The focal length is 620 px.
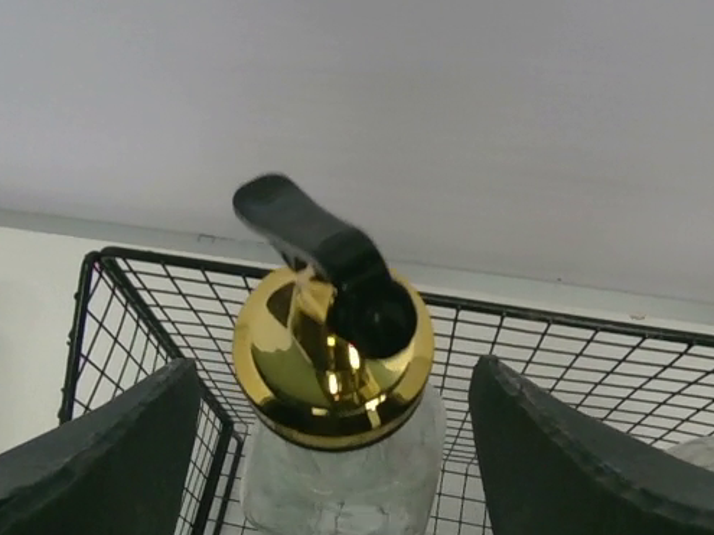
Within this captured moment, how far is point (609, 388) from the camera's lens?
1.337 feet

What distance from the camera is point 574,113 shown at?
0.327 metres

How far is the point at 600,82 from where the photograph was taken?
1.011 ft

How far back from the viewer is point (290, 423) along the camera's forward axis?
0.105 metres

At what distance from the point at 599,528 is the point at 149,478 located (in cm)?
7.5

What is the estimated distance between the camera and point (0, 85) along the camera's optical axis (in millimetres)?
382

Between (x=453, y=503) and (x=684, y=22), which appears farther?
(x=453, y=503)

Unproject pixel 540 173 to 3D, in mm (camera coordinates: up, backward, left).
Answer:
(54, -370, -107)

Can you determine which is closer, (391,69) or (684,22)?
(684,22)

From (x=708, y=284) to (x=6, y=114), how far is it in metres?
0.486

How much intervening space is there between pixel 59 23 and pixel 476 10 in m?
0.218

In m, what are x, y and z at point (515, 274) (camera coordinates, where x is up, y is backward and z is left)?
(-0.006, -0.461, -0.116)

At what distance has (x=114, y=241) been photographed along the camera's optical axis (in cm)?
48.7

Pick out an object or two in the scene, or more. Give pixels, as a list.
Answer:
- gold-capped glass dispenser (341, 479)

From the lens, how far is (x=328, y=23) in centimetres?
30.5

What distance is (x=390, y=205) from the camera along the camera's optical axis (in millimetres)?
419

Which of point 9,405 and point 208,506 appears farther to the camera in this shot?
point 9,405

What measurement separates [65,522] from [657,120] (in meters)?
0.328
